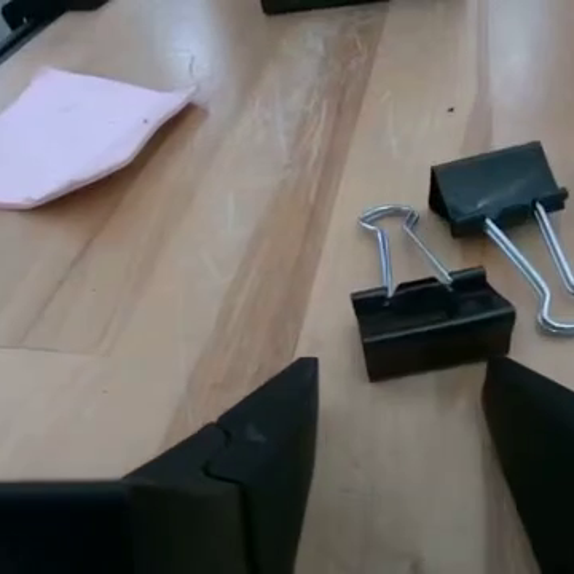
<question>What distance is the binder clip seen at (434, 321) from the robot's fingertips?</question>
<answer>~1.4 centimeters</answer>
